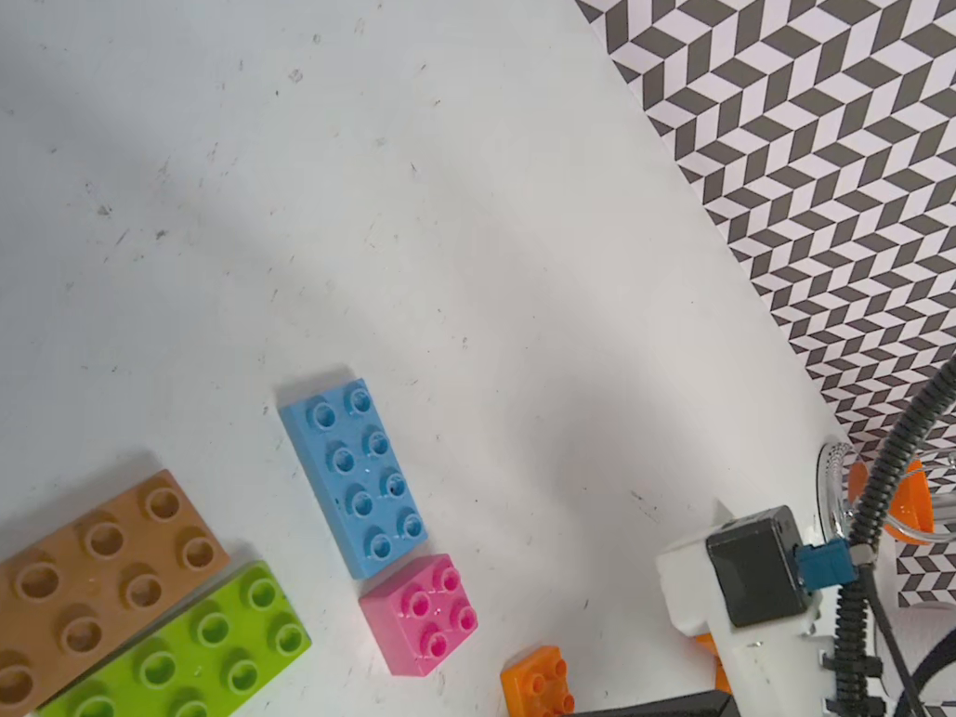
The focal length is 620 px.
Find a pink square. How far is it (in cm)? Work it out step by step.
Position in the image: (419, 612)
Edges: (375, 639), (465, 594)
Size in the image = √((465 - 375)² + (639 - 594)²) = 101 px
True size ≈ 3.8 cm
Depth = focal length × true size / size in the image = 620 × 3.8 / 101 = 23.3 cm
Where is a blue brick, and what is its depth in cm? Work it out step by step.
Position in the image: (338, 434)
Edges: (320, 394), (394, 562)
Size in the image = √((394 - 320)² + (562 - 394)²) = 184 px
True size ≈ 6.6 cm
Depth = focal length × true size / size in the image = 620 × 6.6 / 184 = 22.2 cm
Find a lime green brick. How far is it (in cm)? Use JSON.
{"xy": [164, 693], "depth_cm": 17.9}
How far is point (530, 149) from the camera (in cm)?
38.0
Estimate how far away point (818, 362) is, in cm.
70.4
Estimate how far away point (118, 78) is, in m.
0.206
